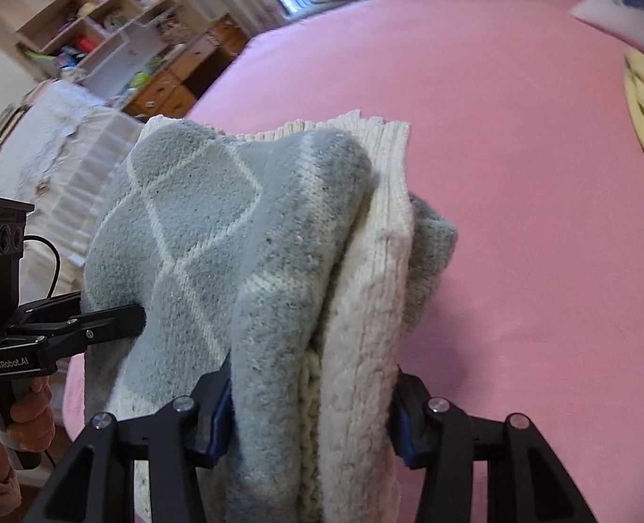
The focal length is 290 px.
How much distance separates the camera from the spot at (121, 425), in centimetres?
6.3 centimetres
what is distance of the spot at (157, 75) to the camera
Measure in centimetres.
118.5 centimetres
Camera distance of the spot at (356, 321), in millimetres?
84 millimetres
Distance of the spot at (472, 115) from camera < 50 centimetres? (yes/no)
yes
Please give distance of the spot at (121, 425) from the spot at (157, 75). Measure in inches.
71.0 inches
